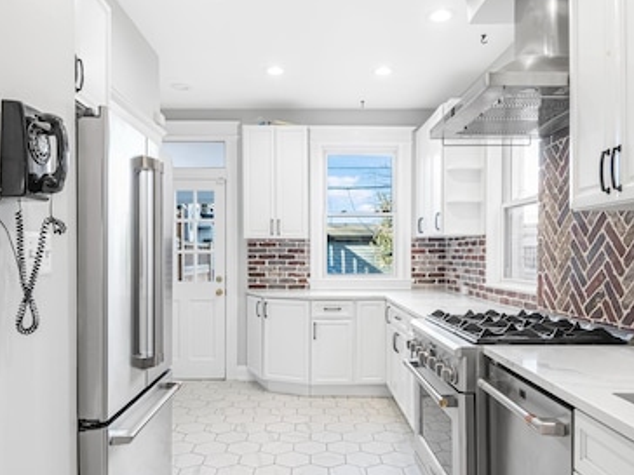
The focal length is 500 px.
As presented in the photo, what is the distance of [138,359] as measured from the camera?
189 centimetres

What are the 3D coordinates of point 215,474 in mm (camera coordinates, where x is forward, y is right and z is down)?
(2759, -582, 1355)

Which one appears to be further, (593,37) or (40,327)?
(593,37)

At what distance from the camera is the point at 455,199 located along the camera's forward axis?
3991mm

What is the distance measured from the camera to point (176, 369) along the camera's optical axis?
480 cm

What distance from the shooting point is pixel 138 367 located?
6.26 ft

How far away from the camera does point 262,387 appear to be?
459 cm

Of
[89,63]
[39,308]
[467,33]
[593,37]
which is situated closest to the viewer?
[39,308]

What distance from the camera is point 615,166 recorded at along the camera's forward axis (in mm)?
1582

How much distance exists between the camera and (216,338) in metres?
4.86

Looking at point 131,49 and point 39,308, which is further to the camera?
point 131,49

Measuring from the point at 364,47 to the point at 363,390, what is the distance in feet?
9.08

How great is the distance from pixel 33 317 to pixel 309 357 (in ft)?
10.2

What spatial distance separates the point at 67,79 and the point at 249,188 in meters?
3.01

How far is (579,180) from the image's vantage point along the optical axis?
5.89 feet

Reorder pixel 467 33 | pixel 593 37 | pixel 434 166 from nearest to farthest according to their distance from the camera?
1. pixel 593 37
2. pixel 467 33
3. pixel 434 166

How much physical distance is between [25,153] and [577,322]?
7.42 ft

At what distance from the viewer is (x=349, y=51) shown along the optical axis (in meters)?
3.56

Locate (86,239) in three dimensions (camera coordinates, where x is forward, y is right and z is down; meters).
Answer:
(1.69, -0.78, 0.01)

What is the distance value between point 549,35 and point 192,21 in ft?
6.65

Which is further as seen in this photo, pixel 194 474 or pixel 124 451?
pixel 194 474

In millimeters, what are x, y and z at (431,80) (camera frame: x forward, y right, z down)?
(4162, 933, -1271)

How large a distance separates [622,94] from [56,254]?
5.96 feet
